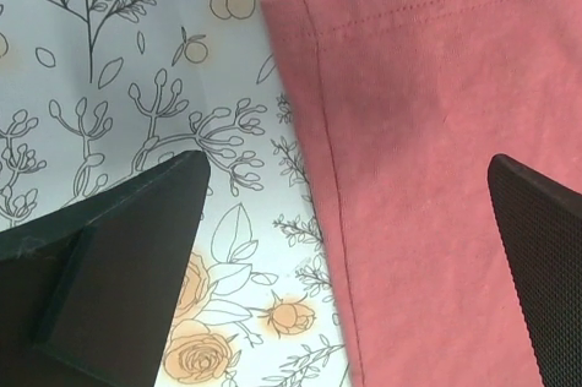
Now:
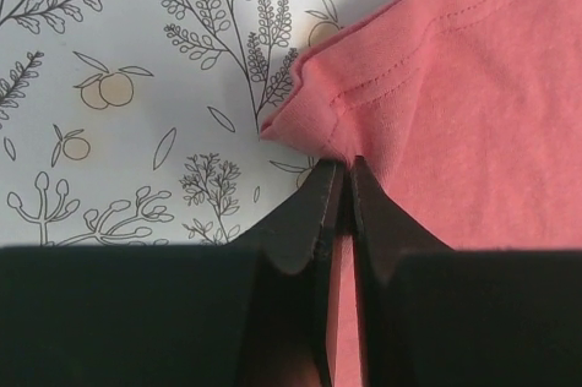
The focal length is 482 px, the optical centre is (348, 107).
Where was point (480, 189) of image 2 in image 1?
[533, 152]
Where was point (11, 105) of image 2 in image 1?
[150, 3]
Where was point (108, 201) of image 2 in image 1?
[212, 106]
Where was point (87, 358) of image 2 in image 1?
on the gripper
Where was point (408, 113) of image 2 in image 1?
[485, 67]
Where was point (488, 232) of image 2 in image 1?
hidden
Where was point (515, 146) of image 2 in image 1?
[570, 116]
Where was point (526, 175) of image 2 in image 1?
[575, 146]
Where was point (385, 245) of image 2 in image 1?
on the gripper
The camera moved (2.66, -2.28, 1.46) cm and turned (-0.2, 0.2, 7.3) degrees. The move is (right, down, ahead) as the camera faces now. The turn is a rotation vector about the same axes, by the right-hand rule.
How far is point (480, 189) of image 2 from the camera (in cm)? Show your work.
Same point in image 1: (533, 152)
Lens distortion: small
Corrected for the turn = (533, 152) rotated by (0.2, -0.2, -7.3) degrees = (535, 127)
Parallax in y = 127 − 189 = -62 px
Pixels from centre = 127 − 107 = 20 px
Depth = (focal length × move down − pixels from centre × move ahead) / parallax = (482 × (-2.28) − 20 × 1.46) / (-62) = (-1098.96 − 29.2) / (-62) = -1128.16 / (-62) = 18.2 cm
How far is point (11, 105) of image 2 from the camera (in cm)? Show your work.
Same point in image 1: (150, 3)
Lens distortion: small
Corrected for the turn = (150, 3) rotated by (0.2, -0.2, -7.3) degrees = (136, 27)
Parallax in x = 136 − 11 = 125 px
Pixels from centre = 136 − 348 = -212 px
Depth = (focal length × move right − pixels from centre × move ahead) / parallax = (482 × 2.66 − (-212) × 1.46) / 125 = (1282.12 − (-309.52)) / 125 = 1591.64 / 125 = 12.7 cm
